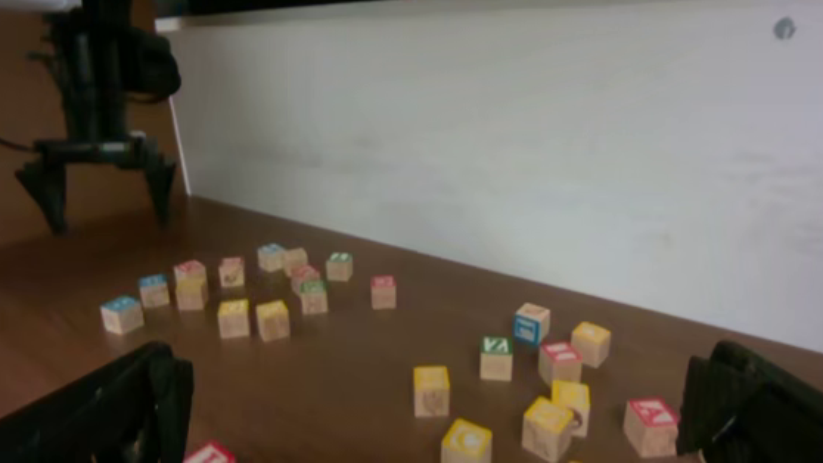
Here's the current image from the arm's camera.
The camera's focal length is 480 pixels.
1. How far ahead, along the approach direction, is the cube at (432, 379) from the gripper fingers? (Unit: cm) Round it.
Roughly 25 centimeters ahead of the tips.
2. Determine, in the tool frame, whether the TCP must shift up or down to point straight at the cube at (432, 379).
To aim directly at the cube at (432, 379), the end effector must shift, in its own frame, down.
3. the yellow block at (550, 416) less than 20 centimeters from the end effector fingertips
No.
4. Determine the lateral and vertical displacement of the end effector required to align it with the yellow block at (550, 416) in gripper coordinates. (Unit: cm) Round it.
Go 11 centimeters to the right and 25 centimeters down.
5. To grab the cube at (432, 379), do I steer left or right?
Looks like right.
